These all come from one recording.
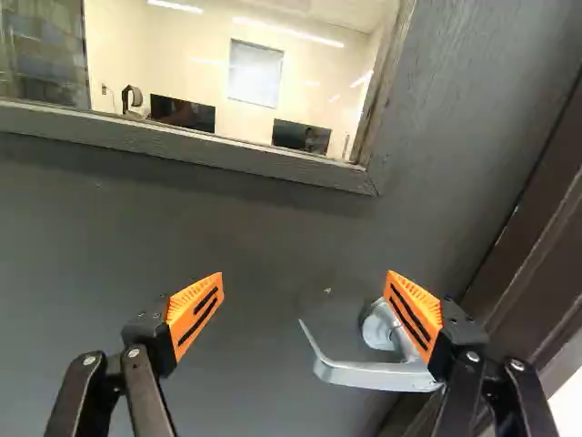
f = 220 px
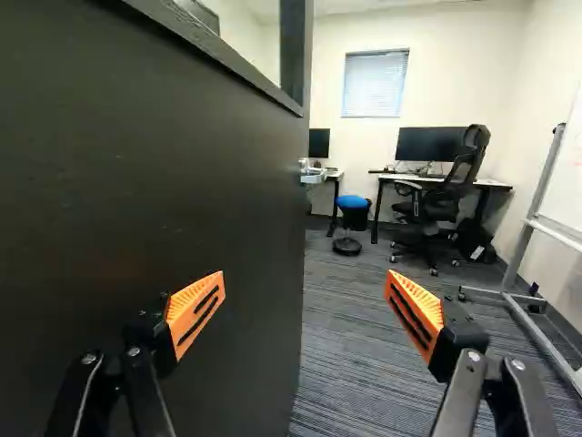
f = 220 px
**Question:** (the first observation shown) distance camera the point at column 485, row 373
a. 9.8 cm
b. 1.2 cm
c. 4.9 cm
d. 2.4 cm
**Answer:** a

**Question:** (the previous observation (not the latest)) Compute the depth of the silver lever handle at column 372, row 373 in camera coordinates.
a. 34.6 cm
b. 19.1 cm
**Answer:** b

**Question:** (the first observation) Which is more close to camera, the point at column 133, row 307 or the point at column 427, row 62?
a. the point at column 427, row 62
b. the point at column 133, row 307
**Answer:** a

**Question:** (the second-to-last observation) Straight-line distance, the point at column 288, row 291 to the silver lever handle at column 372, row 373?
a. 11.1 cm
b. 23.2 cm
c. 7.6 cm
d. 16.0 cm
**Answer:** a

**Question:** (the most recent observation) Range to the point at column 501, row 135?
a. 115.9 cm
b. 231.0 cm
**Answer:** b

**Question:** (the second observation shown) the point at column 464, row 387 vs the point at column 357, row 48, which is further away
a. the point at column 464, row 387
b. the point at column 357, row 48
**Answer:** b

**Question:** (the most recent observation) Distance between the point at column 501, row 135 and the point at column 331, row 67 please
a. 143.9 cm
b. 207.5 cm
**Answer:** b

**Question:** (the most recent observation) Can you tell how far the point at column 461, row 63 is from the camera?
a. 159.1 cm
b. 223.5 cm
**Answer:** b

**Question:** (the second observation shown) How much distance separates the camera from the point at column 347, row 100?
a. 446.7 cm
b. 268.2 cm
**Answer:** b

